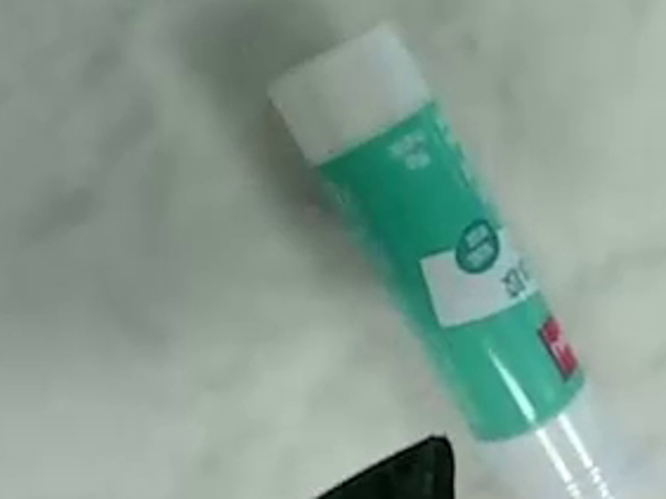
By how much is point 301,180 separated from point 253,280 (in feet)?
0.05

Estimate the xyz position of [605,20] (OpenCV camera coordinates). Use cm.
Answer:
(4.2, -3.6, 16.2)

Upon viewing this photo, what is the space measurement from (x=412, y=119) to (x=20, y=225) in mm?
51

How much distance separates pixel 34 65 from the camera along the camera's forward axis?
143mm

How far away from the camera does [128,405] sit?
0.15 m

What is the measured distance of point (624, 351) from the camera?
0.17 metres

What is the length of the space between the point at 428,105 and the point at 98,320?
52mm

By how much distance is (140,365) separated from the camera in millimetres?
148

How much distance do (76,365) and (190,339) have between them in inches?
0.57

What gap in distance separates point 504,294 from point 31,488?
6.6 centimetres

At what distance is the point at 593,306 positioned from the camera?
0.17 meters

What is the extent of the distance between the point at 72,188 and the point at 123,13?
0.077ft

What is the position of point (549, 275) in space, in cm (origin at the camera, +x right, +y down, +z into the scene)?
(3.3, 0.4, 16.3)

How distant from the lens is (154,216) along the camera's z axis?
148 millimetres

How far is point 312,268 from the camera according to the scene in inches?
6.05

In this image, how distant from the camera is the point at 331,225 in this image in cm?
15.4

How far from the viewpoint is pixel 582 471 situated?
15.2 centimetres

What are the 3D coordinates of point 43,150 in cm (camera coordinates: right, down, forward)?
(-3.6, -1.2, 14.4)
